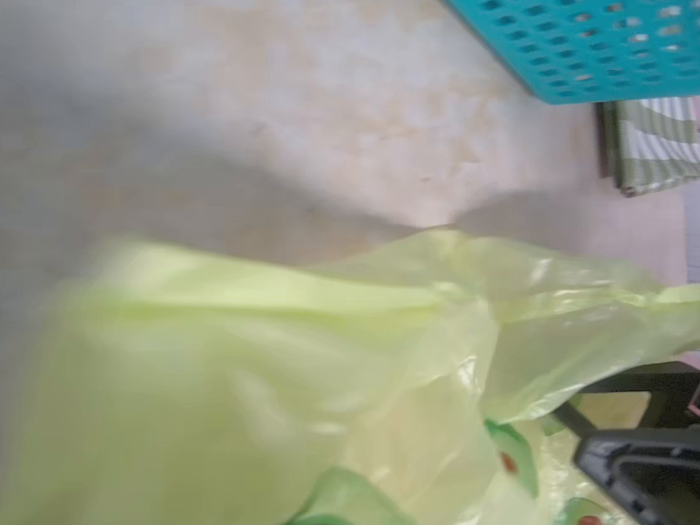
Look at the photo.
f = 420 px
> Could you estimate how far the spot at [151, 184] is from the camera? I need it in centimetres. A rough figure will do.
10 centimeters
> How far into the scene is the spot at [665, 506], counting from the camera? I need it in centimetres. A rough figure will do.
14 centimeters
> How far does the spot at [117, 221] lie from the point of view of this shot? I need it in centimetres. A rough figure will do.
10 centimeters
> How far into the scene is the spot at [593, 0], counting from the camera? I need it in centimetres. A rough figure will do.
16 centimeters
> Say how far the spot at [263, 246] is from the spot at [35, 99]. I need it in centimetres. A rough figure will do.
5 centimeters
